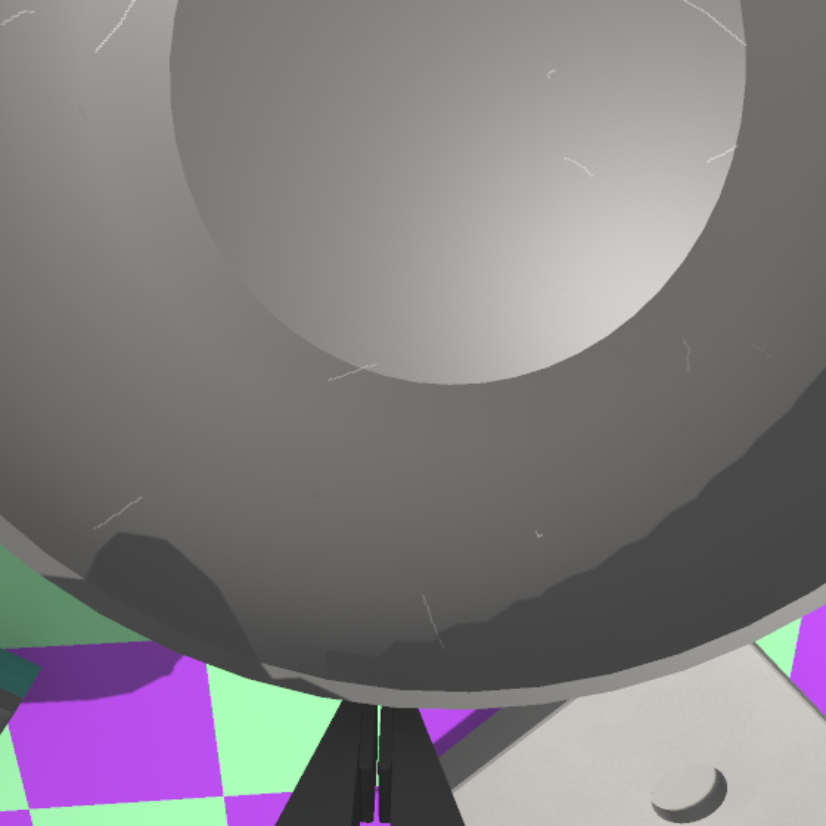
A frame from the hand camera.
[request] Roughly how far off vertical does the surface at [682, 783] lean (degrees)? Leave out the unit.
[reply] 90
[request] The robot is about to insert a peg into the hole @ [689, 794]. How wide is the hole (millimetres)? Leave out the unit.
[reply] 17
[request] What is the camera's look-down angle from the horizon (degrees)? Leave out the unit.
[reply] 70
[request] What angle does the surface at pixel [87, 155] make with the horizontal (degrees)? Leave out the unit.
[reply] 34
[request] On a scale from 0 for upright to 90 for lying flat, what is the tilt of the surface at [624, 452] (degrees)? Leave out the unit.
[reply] 56
